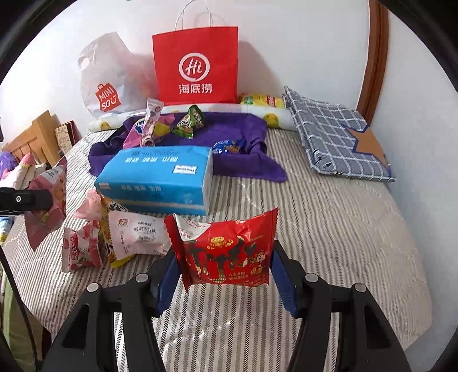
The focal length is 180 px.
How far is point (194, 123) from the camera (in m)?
0.357
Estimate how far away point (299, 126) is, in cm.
36.4
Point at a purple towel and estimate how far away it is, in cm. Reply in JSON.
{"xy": [253, 163], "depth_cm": 26.4}
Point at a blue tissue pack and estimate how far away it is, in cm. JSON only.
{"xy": [161, 178], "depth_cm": 18.8}
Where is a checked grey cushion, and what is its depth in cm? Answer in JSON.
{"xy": [339, 142], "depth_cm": 32.8}
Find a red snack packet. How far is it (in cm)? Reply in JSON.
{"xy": [226, 252], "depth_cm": 8.8}
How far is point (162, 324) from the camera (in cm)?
13.1
